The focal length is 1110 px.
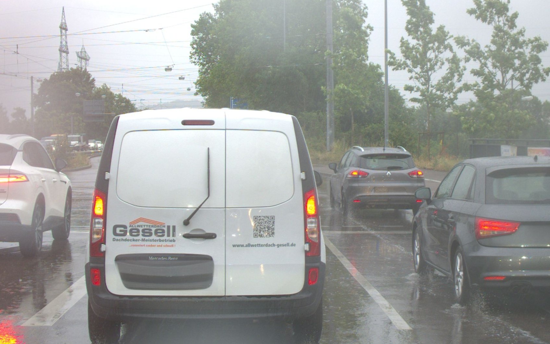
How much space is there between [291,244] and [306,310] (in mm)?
458

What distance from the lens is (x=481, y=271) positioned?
9.79 metres

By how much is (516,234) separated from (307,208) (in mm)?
2672

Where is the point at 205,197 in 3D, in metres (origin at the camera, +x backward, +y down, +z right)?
(-7.61, 0.18, -0.47)

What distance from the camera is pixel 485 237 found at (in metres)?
9.84

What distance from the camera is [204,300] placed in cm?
759

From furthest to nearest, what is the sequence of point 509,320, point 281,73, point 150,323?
point 281,73
point 509,320
point 150,323

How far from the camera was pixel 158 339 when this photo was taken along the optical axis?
756cm

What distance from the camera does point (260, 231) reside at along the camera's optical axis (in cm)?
762

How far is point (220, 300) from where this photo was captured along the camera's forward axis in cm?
758

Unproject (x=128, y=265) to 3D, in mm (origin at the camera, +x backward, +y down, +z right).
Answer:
(-7591, 631, -998)

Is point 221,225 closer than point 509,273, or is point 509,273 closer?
point 221,225

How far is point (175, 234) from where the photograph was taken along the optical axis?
761cm

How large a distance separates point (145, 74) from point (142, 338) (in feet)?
5.85

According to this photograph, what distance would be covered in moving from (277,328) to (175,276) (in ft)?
2.58

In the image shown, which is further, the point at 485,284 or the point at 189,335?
the point at 485,284

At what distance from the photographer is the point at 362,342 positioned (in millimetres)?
7641

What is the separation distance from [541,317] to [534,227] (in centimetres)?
78

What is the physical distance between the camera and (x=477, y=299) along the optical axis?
32.0ft

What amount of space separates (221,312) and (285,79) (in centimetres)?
6979

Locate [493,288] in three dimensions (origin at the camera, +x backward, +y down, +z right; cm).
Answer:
(-972, 101, 191)

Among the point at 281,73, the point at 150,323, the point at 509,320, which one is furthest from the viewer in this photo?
the point at 281,73

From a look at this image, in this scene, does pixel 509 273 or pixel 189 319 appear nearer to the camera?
pixel 189 319
